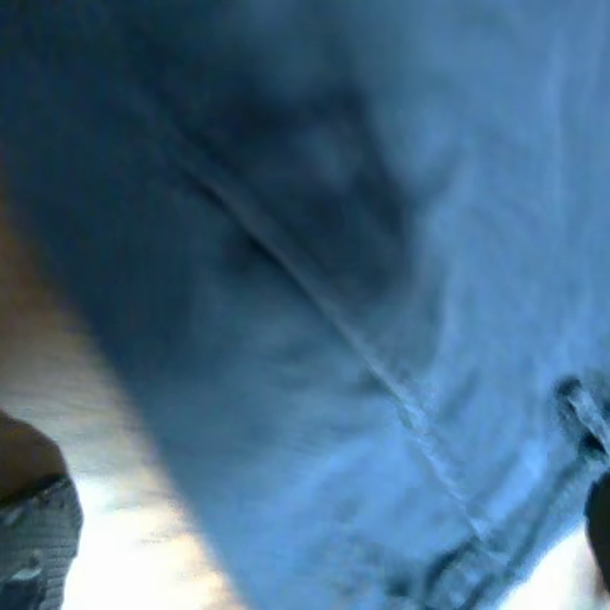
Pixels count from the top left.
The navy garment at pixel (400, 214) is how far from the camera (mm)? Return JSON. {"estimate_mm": 143}
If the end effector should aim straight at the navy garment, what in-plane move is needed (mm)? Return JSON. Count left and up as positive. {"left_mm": -18, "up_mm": 31}
